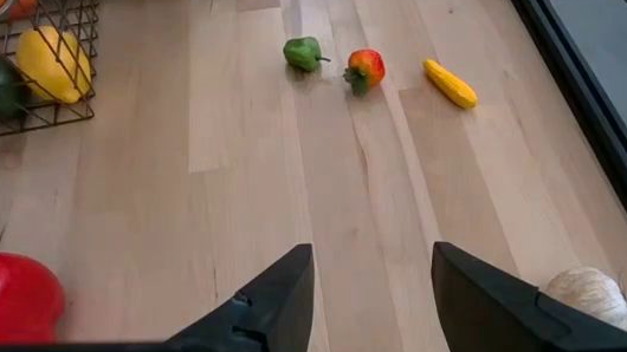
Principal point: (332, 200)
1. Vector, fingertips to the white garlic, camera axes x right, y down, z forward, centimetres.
(14.2, 3.5, 12.6)
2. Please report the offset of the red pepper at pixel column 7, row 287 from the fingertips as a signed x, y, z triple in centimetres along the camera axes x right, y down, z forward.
(-18.9, 2.9, 10.2)
